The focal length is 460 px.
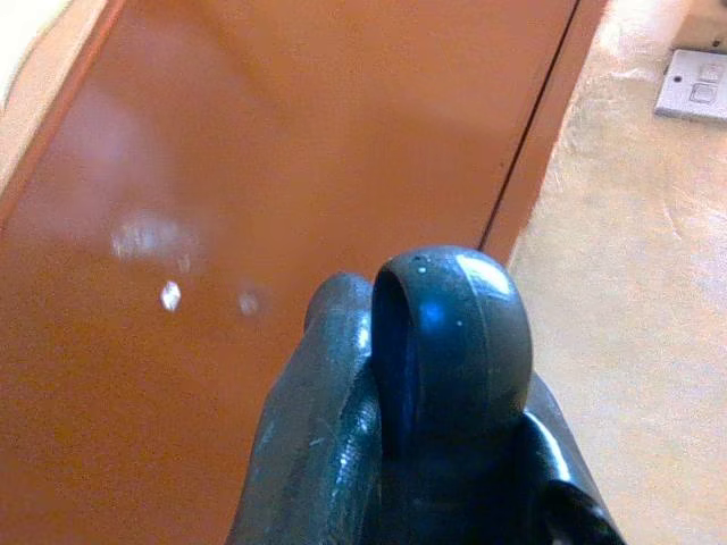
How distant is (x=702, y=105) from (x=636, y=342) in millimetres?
304

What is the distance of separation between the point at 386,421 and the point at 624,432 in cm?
51.2

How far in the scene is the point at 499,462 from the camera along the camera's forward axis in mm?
60

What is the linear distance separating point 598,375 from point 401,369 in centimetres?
51.2

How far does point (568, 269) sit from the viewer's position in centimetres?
53.7

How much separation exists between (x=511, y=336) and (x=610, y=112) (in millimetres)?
628

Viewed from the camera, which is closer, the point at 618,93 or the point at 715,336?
the point at 715,336

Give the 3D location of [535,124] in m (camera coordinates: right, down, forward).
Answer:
(0.203, -0.167, 0.539)

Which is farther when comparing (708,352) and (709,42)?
(709,42)

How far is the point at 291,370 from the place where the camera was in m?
0.07

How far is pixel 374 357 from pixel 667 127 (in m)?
0.64

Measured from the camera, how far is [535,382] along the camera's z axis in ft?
0.23

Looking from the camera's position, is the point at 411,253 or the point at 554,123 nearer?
the point at 411,253

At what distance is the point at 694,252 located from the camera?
508mm

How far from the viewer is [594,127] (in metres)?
0.58

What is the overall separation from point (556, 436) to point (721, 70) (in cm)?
68.9

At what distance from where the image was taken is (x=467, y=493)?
60 millimetres

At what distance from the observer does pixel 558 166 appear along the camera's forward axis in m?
0.58

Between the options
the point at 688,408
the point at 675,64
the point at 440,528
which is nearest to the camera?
the point at 440,528

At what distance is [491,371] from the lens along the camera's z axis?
0.06 metres

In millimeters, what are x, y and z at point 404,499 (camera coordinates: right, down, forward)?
(6, 31, 61)

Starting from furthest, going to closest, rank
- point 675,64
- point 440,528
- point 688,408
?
point 675,64 > point 688,408 > point 440,528

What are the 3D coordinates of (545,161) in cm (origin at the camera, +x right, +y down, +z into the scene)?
(20.7, -11.7, 51.8)
